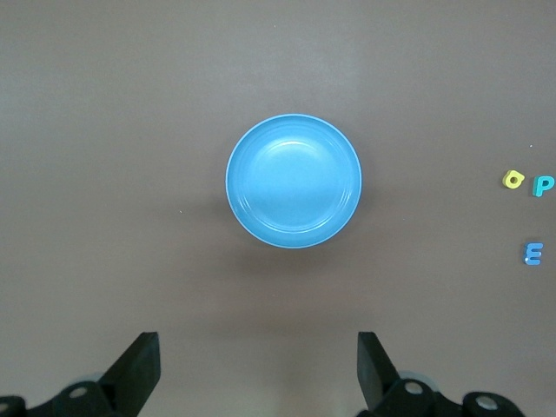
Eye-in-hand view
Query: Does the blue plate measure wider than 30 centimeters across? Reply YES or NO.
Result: NO
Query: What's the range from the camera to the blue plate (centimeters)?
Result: 50
